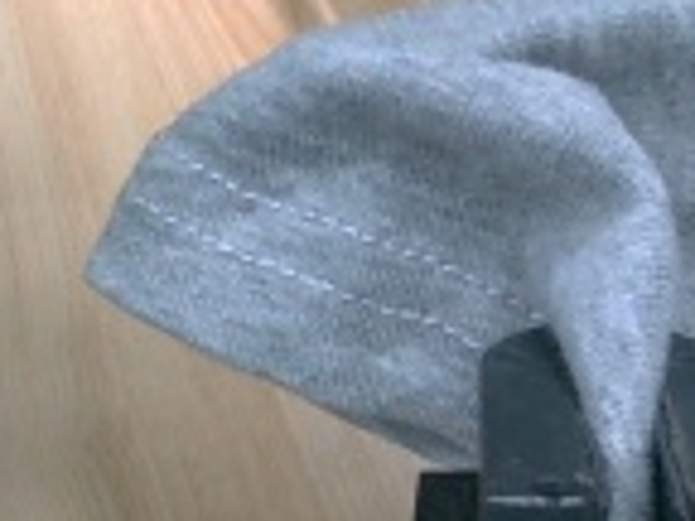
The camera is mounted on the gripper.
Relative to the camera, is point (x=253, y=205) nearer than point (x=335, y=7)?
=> yes
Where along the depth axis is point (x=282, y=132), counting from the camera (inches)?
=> roughly 4.3 inches
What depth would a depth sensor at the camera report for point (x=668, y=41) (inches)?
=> roughly 4.4 inches
